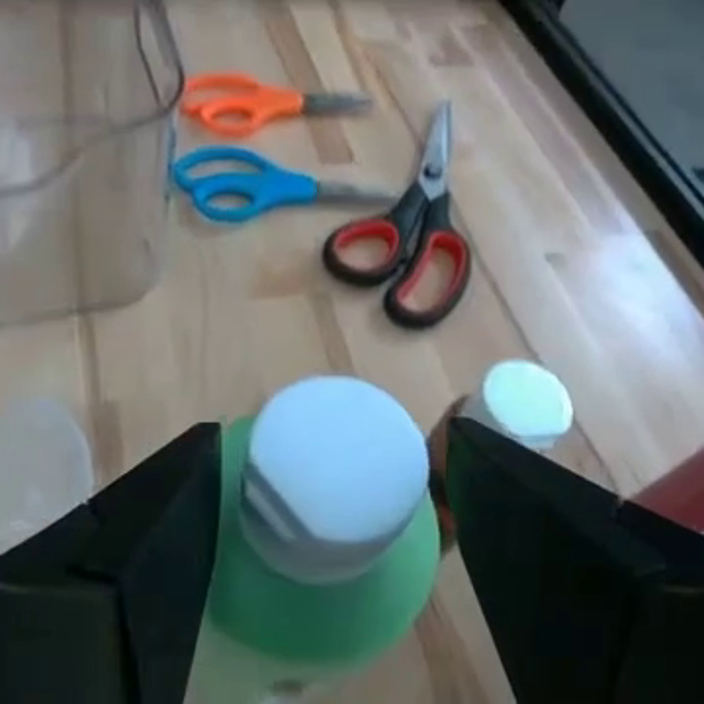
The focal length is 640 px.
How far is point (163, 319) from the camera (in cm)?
30.3
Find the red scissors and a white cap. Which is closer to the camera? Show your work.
Red scissors: pixel (417, 233), depth ≈ 35.0 cm
White cap: pixel (335, 480), depth ≈ 9.2 cm
Comparison: 9.2 < 35.0
Closer to the camera: white cap
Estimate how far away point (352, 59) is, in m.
0.45
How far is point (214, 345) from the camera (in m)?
0.30
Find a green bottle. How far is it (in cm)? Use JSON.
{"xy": [325, 556], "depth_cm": 9.3}
